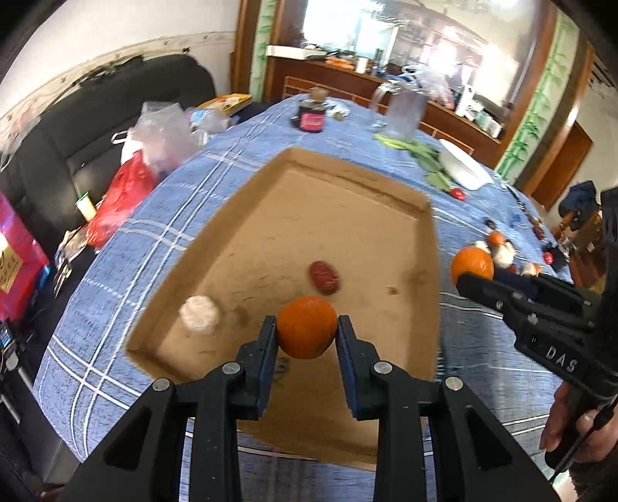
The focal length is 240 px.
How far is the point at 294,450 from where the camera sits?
10.1 cm

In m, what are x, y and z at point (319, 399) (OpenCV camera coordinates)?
(0.008, 0.102, 0.153)

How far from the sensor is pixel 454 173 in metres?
0.40

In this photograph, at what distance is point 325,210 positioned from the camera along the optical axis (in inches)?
10.90

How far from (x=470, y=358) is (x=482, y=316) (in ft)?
0.21

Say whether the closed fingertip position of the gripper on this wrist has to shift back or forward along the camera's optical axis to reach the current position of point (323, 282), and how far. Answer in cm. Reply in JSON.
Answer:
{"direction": "forward", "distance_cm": 6.5}

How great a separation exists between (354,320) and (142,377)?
0.18m

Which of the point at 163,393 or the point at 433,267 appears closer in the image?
the point at 163,393

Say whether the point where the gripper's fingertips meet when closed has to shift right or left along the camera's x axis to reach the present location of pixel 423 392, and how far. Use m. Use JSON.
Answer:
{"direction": "right", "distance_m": 0.040}

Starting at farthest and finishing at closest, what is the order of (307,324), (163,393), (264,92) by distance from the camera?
(264,92)
(307,324)
(163,393)

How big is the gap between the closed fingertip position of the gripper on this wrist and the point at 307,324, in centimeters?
2.7

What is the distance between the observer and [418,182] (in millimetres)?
340

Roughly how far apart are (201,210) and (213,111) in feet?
2.66

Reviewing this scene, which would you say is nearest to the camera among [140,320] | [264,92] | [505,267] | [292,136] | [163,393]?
[163,393]

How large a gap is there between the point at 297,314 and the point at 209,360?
98mm

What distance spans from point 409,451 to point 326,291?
16.0 centimetres

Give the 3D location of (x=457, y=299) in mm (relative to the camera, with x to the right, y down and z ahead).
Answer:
(174, 46, 234)

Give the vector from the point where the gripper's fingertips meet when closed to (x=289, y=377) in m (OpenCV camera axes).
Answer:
(-0.013, 0.052, 0.028)

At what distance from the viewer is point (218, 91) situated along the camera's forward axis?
3.604ft

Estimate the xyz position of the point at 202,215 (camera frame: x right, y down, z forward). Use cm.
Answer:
(-11.5, -4.8, 23.7)

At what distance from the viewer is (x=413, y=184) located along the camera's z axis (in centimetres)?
34.5

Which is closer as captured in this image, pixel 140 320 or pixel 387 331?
pixel 140 320

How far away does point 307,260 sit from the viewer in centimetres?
22.7

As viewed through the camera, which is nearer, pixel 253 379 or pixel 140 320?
pixel 253 379

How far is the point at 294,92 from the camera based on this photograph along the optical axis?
3.273 feet

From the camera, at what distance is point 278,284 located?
20.4 cm

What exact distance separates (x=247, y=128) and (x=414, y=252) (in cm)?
34.4
